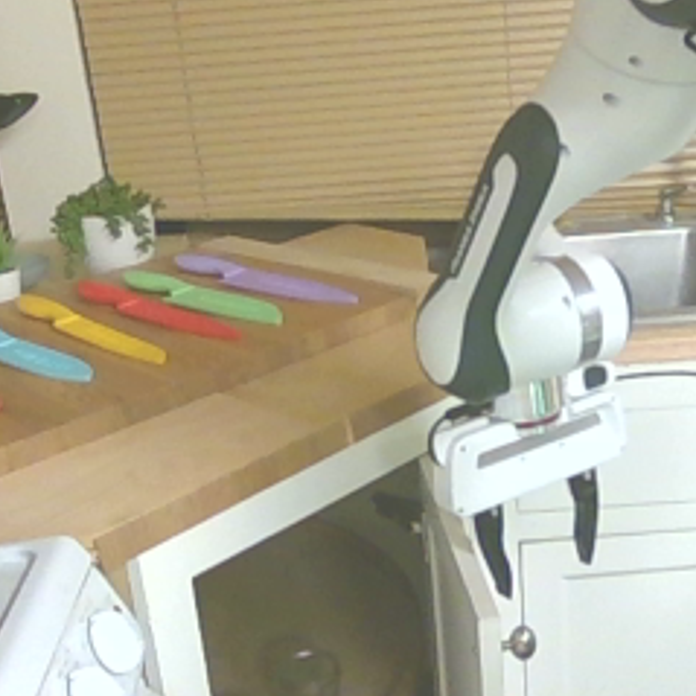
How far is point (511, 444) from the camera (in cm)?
103.6
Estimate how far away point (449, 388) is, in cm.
89.3
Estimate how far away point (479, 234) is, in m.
0.824
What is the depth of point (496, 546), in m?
1.054
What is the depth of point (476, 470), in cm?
101.9
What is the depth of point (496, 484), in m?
1.033
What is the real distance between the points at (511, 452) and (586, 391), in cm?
8.9
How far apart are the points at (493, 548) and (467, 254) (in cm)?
33.3
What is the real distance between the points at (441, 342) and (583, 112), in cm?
21.5
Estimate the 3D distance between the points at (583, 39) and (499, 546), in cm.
49.1
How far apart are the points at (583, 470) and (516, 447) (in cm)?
8.7
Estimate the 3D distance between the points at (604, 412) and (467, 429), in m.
0.146
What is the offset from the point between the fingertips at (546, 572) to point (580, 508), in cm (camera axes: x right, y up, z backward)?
3.2, 6.2, 0.7
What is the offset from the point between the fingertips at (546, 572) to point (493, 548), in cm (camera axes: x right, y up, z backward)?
-5.3, 2.8, 4.1
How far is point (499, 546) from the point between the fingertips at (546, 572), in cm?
7.4
